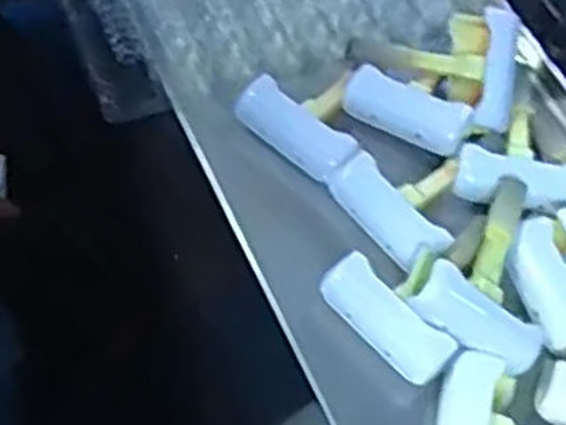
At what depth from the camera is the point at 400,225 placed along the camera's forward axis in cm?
52.7

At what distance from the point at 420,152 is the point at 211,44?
0.498 feet

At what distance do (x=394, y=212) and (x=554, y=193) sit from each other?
9.4 centimetres

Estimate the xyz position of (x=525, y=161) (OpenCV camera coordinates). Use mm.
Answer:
(142, -30, 558)

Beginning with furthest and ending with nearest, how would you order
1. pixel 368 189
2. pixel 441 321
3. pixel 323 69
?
pixel 323 69 > pixel 368 189 > pixel 441 321

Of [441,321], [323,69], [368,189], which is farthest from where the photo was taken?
[323,69]

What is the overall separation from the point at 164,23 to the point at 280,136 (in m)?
0.115

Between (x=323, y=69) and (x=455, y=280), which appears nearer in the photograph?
(x=455, y=280)

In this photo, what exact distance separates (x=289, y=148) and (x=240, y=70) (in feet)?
0.277

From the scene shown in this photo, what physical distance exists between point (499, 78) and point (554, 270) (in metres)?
0.129

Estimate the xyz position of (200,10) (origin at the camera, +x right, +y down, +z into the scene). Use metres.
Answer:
(-0.054, -0.132, 0.597)

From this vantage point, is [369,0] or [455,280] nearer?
[455,280]

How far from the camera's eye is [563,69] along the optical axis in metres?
0.630

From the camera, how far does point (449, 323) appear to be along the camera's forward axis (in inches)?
19.21

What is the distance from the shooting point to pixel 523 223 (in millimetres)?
528

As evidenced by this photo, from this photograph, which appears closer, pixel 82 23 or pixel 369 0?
pixel 82 23

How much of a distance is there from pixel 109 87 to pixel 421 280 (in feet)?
0.722

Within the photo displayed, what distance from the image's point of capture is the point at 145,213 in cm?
118.9

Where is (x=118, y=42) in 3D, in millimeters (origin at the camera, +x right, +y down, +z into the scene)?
(-100, -103, 552)

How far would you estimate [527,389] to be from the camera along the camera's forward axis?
511mm

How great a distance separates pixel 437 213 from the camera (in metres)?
0.576

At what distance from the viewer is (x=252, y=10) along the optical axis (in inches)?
24.18

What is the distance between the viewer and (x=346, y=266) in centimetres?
50.4
